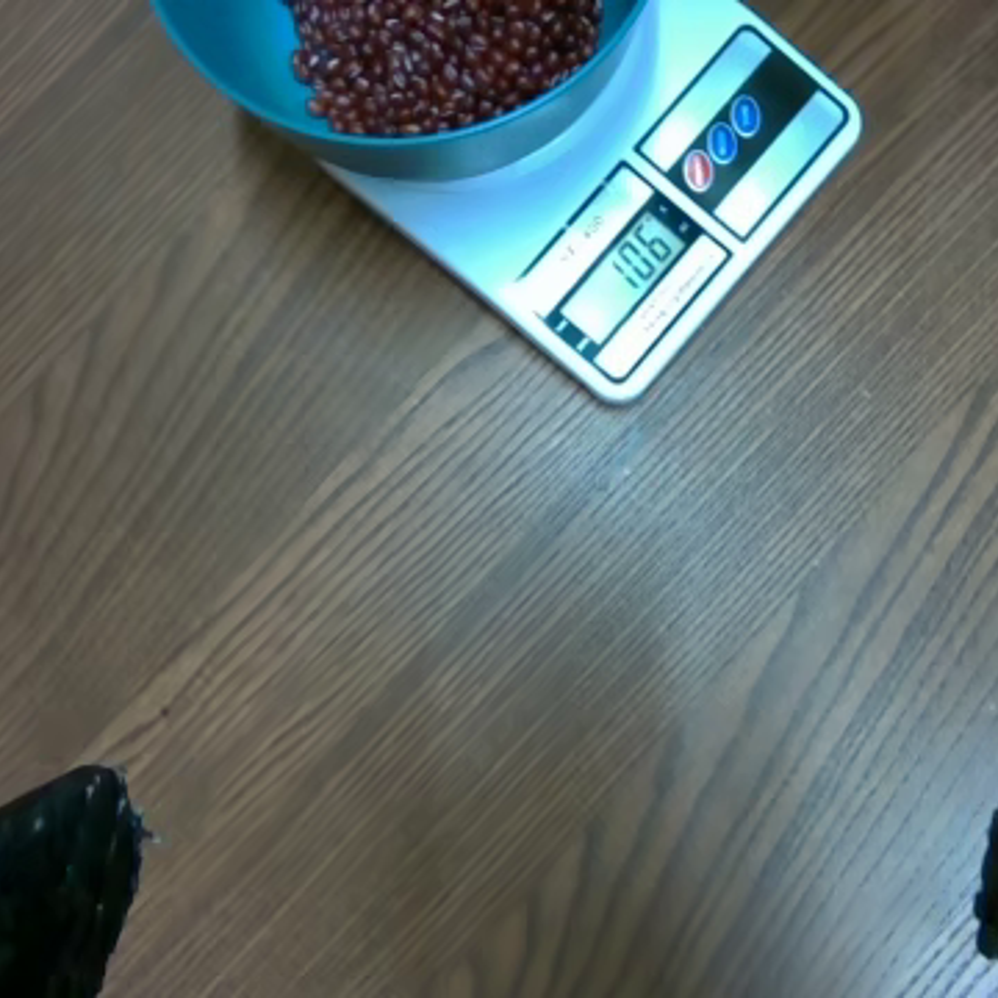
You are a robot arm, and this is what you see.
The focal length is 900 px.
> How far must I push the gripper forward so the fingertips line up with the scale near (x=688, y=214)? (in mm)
Approx. 285 mm.
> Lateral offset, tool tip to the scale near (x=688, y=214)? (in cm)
Around 4.3 cm to the right.
